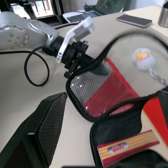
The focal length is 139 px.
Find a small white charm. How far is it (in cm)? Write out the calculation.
Location: (143, 58)
Endpoints: (137, 49), (150, 69)
Span in pixels = sqrt((150 - 137)^2 + (69 - 49)^2) = 24 px
True span: about 6.3 cm
Distance = focal length * true span / span in pixels = 139 * 6.3 / 24 = 36.5 cm
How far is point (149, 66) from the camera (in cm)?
35.9
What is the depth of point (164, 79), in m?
0.35
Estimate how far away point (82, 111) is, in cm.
27.7
